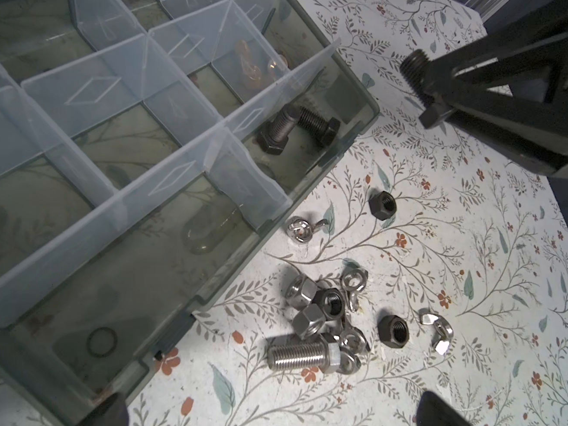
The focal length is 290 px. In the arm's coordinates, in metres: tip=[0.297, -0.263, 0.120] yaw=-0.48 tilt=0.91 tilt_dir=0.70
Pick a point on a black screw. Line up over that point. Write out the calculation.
Black screw: at (415, 70)
Going straight down, the gripper lands at: (199, 382)
Offset right in the image: about 0.079 m
Offset up in the image: about 0.155 m
Image right, in the arm's axes = (cos(yaw), sin(yaw)) = (cos(-0.48), sin(-0.48)) = (0.887, -0.462)
Image up, in the arm's axes = (-sin(yaw), cos(yaw)) = (0.462, 0.887)
Move = offset right * image right + offset up * image up = 0.079 * (0.887, -0.462) + 0.155 * (0.462, 0.887) = (0.142, 0.101) m
Target = tip + move = (0.297, -0.263) + (0.142, 0.101) = (0.439, -0.162) m
Distance to move = sqrt(0.142^2 + 0.101^2) = 0.174 m
Already lined up (within 0.02 m)? 0.174 >= 0.02, so no
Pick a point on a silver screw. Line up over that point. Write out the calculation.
Silver screw: at (300, 353)
Going straight down, the gripper lands at: (199, 382)
Offset right in the image: about 0.065 m
Offset up in the image: about 0.017 m
Image right, in the arm's axes = (cos(yaw), sin(yaw)) = (cos(-0.48), sin(-0.48)) = (0.887, -0.462)
Image up, in the arm's axes = (-sin(yaw), cos(yaw)) = (0.462, 0.887)
Move = offset right * image right + offset up * image up = 0.065 * (0.887, -0.462) + 0.017 * (0.462, 0.887) = (0.066, -0.015) m
Target = tip + move = (0.297, -0.263) + (0.066, -0.015) = (0.363, -0.278) m
Distance to move = sqrt(0.066^2 + (-0.015)^2) = 0.068 m
Already lined up (within 0.02 m)? 0.068 >= 0.02, so no
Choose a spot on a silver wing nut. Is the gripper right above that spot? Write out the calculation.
Silver wing nut: at (437, 327)
Going straight down, the gripper lands at: (199, 382)
Offset right in the image: about 0.226 m
Offset up in the image: about 0.039 m
Image right, in the arm's axes = (cos(yaw), sin(yaw)) = (cos(-0.48), sin(-0.48)) = (0.887, -0.462)
Image up, in the arm's axes = (-sin(yaw), cos(yaw)) = (0.462, 0.887)
Move = offset right * image right + offset up * image up = 0.226 * (0.887, -0.462) + 0.039 * (0.462, 0.887) = (0.218, -0.070) m
Target = tip + move = (0.297, -0.263) + (0.218, -0.070) = (0.515, -0.333) m
Distance to move = sqrt(0.218^2 + (-0.070)^2) = 0.229 m
Lined up (within 0.02 m)? 0.229 >= 0.02, so no
